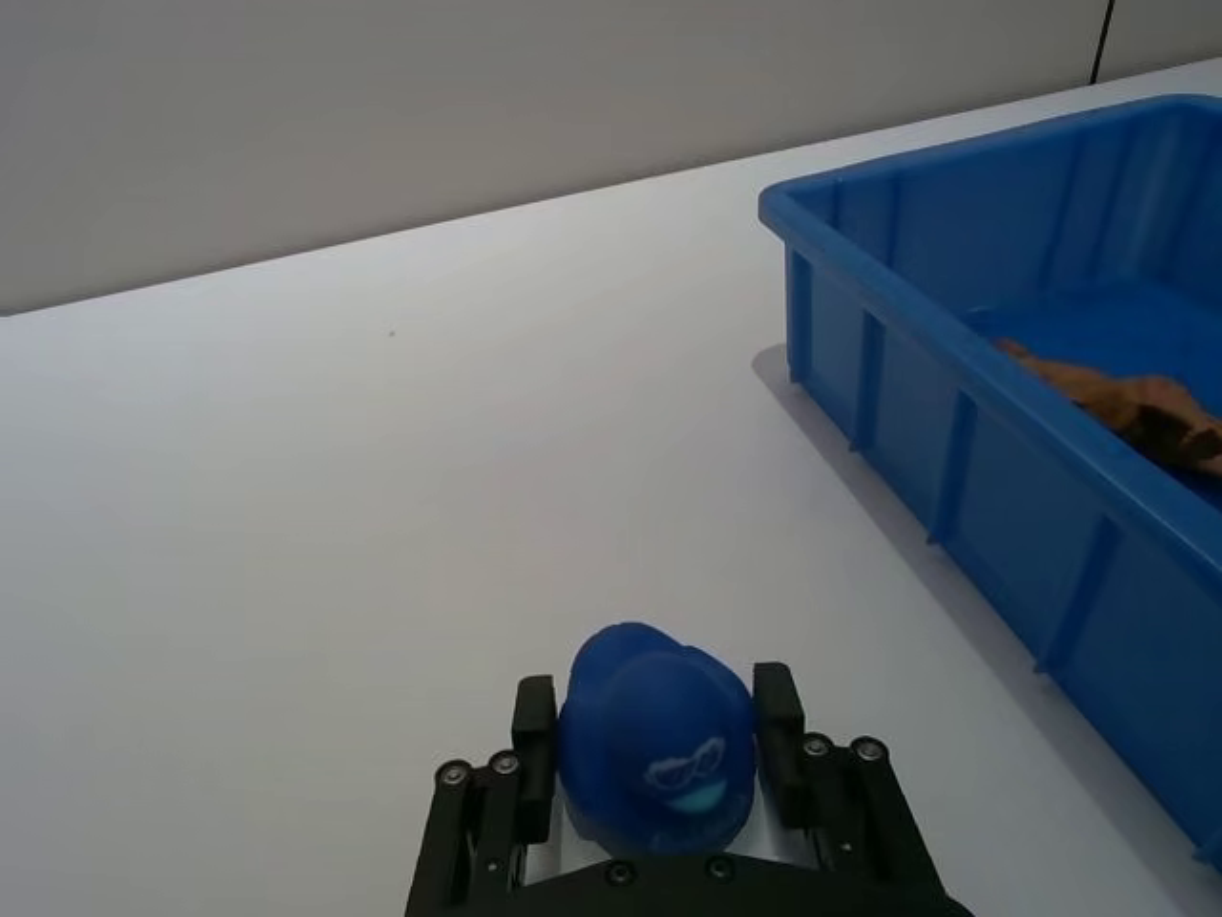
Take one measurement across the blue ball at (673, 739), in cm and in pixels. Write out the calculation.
Actual size: about 4.0 cm
Edges: (560, 739), (755, 739)
Size in pixels = 755 - 560 = 195 px
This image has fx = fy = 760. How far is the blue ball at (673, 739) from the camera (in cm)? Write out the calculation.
Distance from the camera = focal length * actual size / size in pixels = 760 * 4.0 / 195 = 15.6 cm
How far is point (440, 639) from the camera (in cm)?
20.7
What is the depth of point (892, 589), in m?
0.21
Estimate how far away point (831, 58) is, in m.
0.47
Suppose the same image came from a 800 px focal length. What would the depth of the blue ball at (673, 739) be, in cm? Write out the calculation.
Distance from the camera = focal length * actual size / size in pixels = 800 * 4.0 / 195 = 16.4 cm
